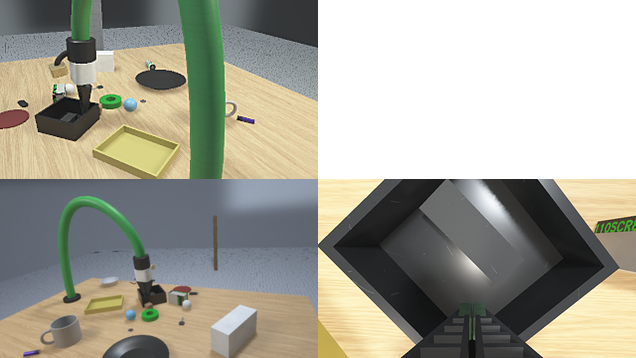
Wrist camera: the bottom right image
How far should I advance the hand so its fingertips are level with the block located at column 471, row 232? It's 0.3 inches.
